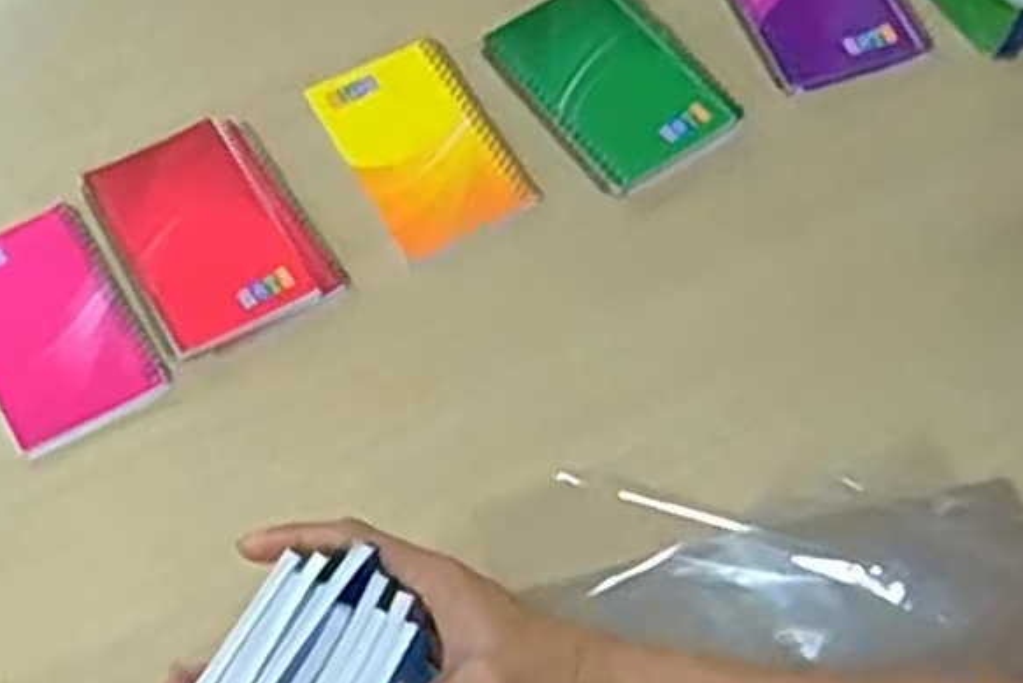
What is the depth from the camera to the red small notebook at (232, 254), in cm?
69.4
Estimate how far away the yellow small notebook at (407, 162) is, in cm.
72.7
